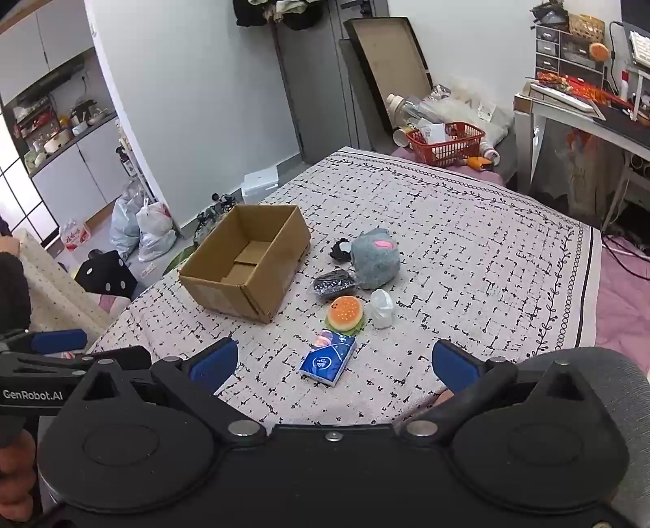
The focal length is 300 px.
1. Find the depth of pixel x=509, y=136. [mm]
864 millimeters
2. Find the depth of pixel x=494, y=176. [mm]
667 millimeters
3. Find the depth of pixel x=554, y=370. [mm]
69 millimeters
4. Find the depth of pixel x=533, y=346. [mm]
343 millimeters
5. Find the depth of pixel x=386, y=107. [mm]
853 millimeters
